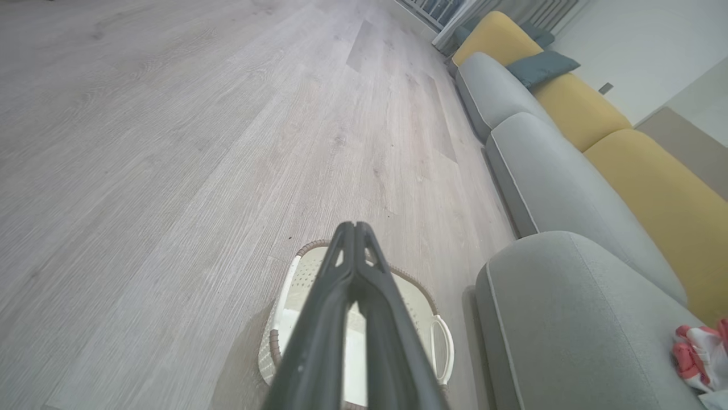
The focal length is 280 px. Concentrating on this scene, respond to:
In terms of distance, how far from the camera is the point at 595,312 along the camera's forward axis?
1.720 feet

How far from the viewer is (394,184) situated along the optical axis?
1.026m

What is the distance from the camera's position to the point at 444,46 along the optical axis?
3.479 meters

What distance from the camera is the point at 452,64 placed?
2.984 m

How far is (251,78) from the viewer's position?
95.5 centimetres

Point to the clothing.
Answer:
(697,356)

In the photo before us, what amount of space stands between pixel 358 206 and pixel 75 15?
36.83 inches

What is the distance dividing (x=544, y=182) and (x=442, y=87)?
138.3 centimetres

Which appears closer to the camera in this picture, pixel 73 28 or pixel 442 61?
pixel 73 28

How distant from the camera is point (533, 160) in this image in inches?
55.48

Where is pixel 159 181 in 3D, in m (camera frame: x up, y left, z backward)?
(0.031, 0.413, -0.561)

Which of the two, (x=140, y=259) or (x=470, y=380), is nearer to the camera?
(x=140, y=259)

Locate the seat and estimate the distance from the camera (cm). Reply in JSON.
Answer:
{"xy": [569, 319], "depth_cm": 54.9}

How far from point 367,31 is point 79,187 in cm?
225.2

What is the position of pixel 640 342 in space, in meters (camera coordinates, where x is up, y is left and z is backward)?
(-0.260, -0.500, -0.465)

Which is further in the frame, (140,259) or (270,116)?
(270,116)

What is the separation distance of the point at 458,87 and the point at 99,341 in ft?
9.467

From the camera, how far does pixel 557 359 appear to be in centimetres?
52.6

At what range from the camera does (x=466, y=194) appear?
130.6cm

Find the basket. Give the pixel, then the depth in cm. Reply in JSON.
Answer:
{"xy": [307, 248], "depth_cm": 47.5}
